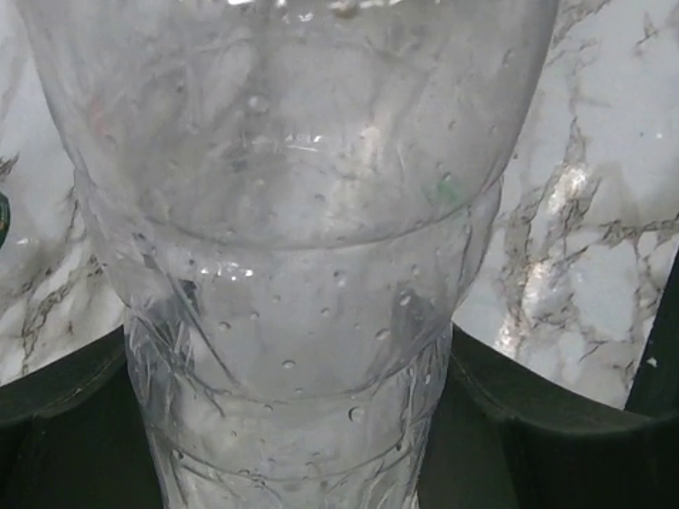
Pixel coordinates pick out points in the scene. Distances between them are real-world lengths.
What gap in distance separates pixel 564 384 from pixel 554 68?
0.195 meters

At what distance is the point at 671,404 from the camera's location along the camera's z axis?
313 millimetres

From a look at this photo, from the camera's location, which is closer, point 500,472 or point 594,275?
point 500,472

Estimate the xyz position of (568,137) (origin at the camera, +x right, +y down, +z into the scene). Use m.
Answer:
(0.141, -0.072, 0.343)

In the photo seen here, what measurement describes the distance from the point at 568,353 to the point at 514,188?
99 millimetres

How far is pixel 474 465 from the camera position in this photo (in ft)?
0.259

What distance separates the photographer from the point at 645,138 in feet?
1.131

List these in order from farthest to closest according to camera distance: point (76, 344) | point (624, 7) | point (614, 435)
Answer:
1. point (624, 7)
2. point (76, 344)
3. point (614, 435)

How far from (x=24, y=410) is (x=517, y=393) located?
69mm

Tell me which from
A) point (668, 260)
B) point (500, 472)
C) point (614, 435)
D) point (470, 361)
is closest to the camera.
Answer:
point (614, 435)

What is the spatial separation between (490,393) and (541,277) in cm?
25.5

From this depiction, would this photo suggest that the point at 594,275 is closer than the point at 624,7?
Yes

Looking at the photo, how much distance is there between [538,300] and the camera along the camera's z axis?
31.7 centimetres

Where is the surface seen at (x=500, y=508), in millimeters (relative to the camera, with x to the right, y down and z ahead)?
(19, 30, 67)

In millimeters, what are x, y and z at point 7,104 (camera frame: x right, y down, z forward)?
(-209, -95, 338)

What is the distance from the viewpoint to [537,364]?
1.013ft

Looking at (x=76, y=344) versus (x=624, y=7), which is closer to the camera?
(x=76, y=344)

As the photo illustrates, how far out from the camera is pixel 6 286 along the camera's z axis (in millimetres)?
310

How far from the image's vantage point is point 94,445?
84mm

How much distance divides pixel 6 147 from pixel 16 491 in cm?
33.1

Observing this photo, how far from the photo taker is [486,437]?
0.072m

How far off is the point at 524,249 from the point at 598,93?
0.385 ft

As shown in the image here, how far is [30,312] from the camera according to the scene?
30.6 centimetres
